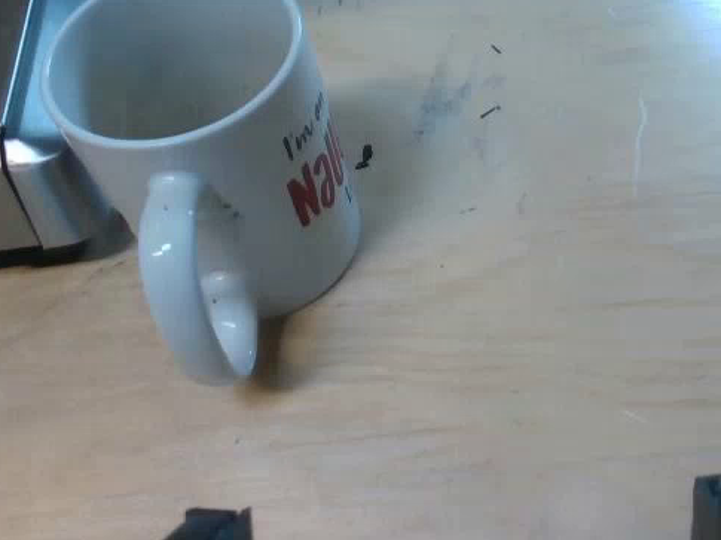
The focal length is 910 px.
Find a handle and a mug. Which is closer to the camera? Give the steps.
Handle: pixel (202, 308), depth: about 26.8 cm
Mug: pixel (183, 90), depth: about 33.5 cm
Depths: 26.8 < 33.5
Closer to the camera: handle
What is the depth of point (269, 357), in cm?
33.4
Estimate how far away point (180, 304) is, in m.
0.264
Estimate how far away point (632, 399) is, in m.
0.309
